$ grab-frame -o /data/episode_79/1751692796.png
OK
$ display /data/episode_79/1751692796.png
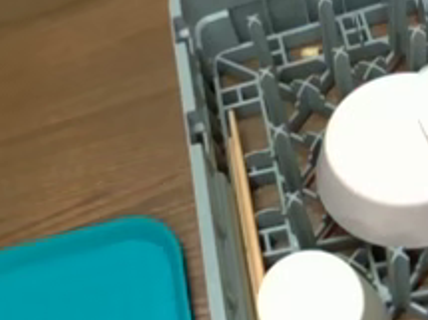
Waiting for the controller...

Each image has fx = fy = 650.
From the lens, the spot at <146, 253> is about 21 in away.
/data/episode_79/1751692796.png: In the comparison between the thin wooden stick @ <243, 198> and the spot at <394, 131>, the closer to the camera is the spot at <394, 131>.
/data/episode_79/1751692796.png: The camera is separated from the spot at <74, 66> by 26 in.
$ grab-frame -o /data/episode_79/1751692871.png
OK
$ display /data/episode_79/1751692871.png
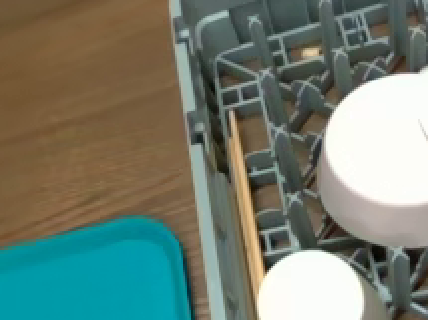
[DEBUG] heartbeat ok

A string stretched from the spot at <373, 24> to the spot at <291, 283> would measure 12 in.
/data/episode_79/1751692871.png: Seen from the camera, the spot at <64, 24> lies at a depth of 28 in.
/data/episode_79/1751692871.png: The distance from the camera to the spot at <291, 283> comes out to 14 in.
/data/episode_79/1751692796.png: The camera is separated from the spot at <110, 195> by 23 in.
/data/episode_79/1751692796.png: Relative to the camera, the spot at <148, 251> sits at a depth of 21 in.
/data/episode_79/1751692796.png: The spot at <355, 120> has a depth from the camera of 17 in.
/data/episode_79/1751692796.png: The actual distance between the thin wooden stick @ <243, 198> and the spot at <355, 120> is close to 4 in.
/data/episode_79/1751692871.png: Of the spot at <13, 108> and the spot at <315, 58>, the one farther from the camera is the spot at <13, 108>.
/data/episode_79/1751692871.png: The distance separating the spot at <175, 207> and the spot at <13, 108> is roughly 9 in.
